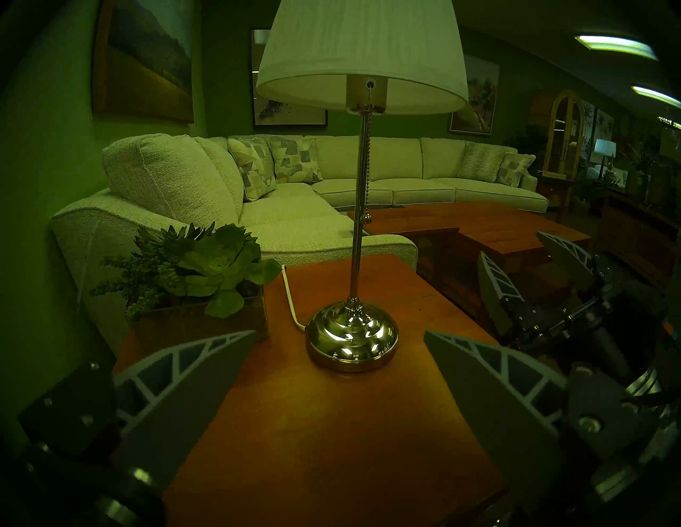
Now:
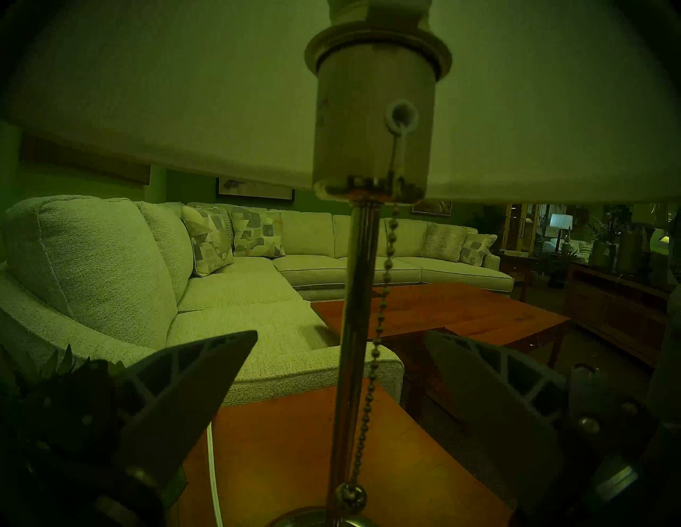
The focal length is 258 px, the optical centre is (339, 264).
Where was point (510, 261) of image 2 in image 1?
[548, 183]
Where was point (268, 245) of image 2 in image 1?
[306, 170]
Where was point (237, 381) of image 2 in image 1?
[297, 252]
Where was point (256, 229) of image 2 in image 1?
[294, 156]
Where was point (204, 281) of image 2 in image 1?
[255, 204]
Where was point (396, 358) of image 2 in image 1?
[411, 243]
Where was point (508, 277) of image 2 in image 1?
[543, 198]
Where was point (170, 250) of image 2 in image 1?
[227, 176]
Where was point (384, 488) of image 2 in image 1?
[391, 302]
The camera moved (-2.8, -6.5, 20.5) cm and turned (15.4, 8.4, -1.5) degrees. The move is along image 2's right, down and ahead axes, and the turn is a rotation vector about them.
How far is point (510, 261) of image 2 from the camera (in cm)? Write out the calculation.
Match in image 1: (548, 183)
Lens distortion: too large to triangulate
Estimated depth ≈ 258.9 cm
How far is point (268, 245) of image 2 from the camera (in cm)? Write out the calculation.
Match in image 1: (306, 170)
Lens distortion: small
Without the rotation = (306, 170) rotated by (-15.4, -8.4, 1.5) degrees = (271, 240)
Shift in y = 240 − 245 = -5 px, too small to triangulate
Estimated depth ≈ 215.4 cm
